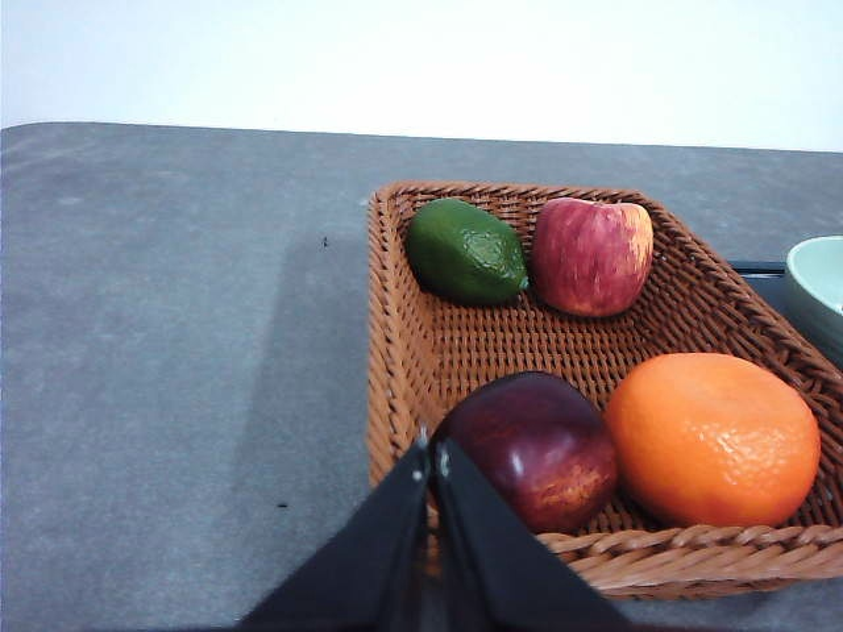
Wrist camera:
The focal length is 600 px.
Prompt: To drag the green bowl at (814, 260) away from the centre of the photo, which way should it be pulled, left or right?
A: left
B: right
Response: B: right

Prompt: From the camera's view, which of the two is not the leftmost: the red apple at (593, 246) or the green lime-like fruit at (464, 253)?
A: the red apple
B: the green lime-like fruit
Response: A: the red apple

Prompt: Once the picture is given a quarter turn to the right, is the red apple positioned higher or lower than the green lime-like fruit at (464, 253)?
A: higher
B: lower
Response: B: lower

